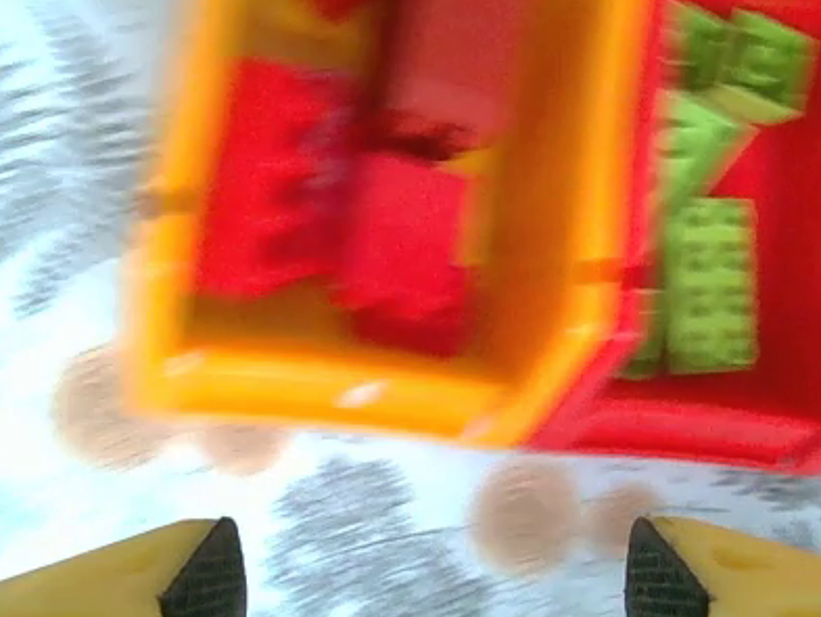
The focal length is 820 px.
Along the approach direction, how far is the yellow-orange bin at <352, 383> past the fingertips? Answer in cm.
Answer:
Still 12.7 centimeters.
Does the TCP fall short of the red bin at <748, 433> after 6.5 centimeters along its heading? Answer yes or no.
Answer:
Yes
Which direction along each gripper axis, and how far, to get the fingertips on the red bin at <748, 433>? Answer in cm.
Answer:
Move 10.8 centimeters to the right, 10.0 centimeters down and 15.1 centimeters forward.
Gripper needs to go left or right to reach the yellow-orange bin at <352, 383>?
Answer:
Should be left.
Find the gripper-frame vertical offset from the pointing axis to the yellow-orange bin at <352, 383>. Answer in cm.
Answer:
Move 6.3 centimeters down.
